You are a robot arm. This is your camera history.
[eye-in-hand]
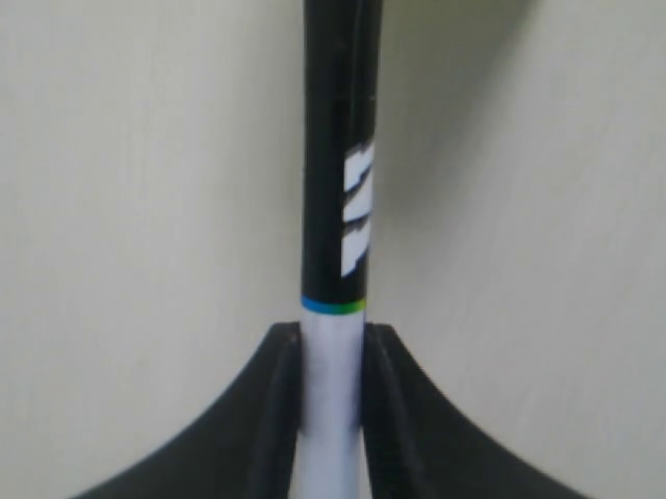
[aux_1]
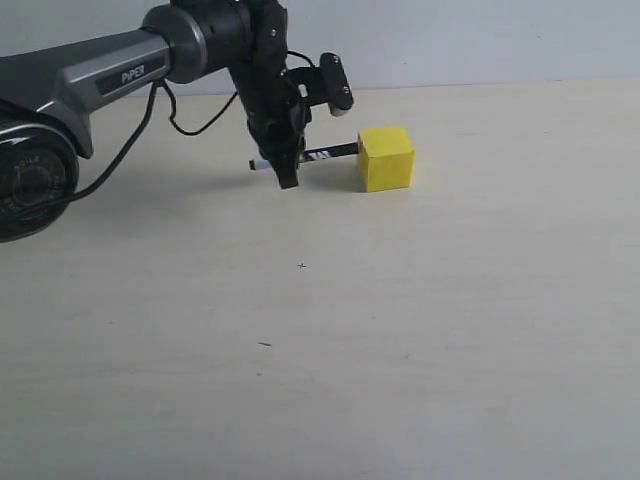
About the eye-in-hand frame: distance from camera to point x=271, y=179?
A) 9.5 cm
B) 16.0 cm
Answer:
B
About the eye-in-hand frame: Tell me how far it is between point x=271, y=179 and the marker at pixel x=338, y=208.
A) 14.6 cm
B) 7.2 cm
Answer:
B
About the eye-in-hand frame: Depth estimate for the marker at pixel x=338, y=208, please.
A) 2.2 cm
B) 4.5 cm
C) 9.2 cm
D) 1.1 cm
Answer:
C
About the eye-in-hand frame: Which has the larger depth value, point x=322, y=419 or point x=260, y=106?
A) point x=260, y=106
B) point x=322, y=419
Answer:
A
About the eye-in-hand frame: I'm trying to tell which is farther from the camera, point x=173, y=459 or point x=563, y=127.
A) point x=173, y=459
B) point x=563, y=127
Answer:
B
